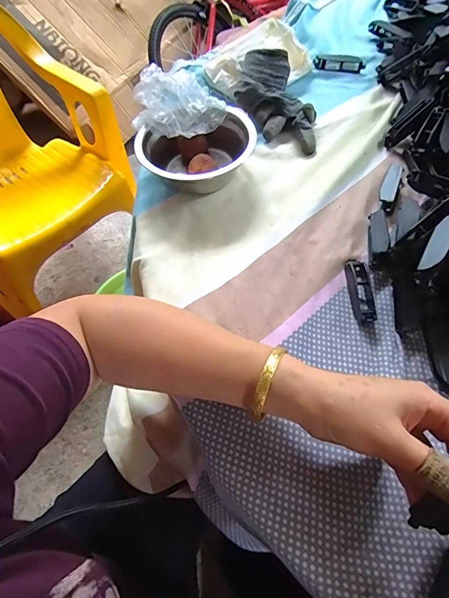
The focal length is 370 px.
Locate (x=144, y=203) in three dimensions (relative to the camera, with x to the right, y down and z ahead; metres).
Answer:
(-0.097, -0.116, 0.446)

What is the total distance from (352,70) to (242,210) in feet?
1.106

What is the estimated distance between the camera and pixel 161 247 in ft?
1.324

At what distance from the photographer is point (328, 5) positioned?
26.79 inches

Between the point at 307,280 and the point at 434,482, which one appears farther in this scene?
the point at 307,280

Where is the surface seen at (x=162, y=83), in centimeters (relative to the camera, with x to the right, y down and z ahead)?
(-7.3, -25.2, 43.0)

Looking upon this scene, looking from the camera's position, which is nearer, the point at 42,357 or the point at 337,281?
the point at 42,357

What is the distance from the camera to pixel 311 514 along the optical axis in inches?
10.57

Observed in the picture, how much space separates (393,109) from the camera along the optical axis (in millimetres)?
503

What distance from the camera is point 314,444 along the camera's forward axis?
294 mm

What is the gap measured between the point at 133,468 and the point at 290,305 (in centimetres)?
23.3

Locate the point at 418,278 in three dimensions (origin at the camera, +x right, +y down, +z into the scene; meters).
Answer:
(0.169, -0.018, 0.321)

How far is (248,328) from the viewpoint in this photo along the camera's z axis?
34.2 cm

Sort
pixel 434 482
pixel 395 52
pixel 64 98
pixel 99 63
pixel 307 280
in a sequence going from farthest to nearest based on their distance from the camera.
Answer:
pixel 99 63 → pixel 64 98 → pixel 395 52 → pixel 307 280 → pixel 434 482

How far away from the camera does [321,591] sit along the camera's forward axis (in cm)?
24.7

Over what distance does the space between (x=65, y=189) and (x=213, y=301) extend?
0.986 metres

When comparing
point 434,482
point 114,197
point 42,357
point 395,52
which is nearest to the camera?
point 434,482

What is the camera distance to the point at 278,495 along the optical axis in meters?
0.275

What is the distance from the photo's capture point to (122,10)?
1.750 m

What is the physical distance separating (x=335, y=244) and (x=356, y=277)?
0.046m

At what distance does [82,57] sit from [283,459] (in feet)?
6.680

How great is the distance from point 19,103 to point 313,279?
7.784ft

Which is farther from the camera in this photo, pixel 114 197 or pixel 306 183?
pixel 114 197
